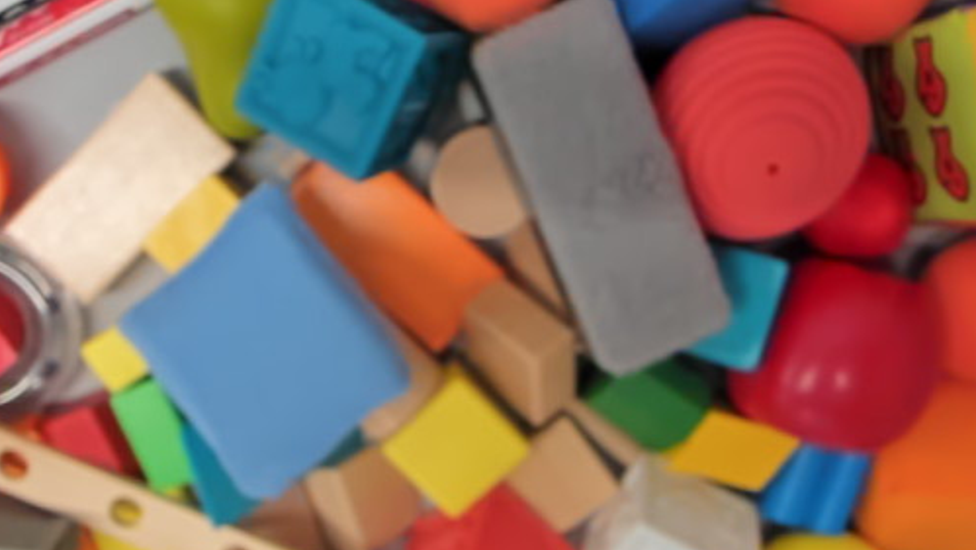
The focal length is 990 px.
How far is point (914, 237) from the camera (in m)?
0.440
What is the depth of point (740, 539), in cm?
41.6
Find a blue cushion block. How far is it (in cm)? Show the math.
Location: (261, 337)
Opposite edges: (182, 407), (349, 278)
Span in the image = sqrt((349 - 182)^2 + (407 - 278)^2) = 211 px
Real span ≈ 7.6 cm
Depth = focal length * real span / span in the image = 990 * 7.6 / 211 = 35.7 cm
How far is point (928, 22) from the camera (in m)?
0.386
